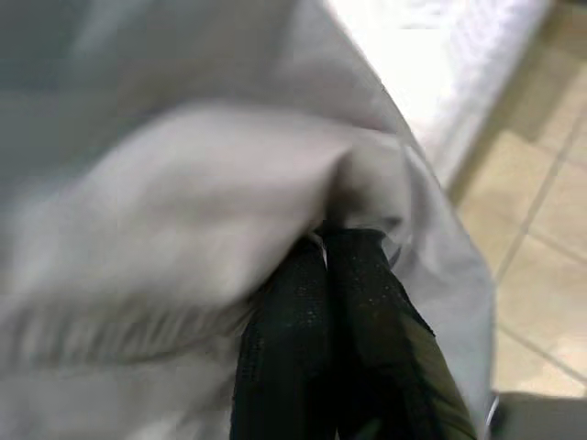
The camera sees the surface at (x=515, y=234) at a depth of 732 millimetres.
The picture puts the surface at (x=552, y=176) at a depth of 785 millimetres.
The estimated depth of the surface at (x=293, y=278) from the camera is 69 millimetres.
The 3D distance between the surface at (x=544, y=336) and the surface at (x=528, y=237) comes to 188 millimetres.
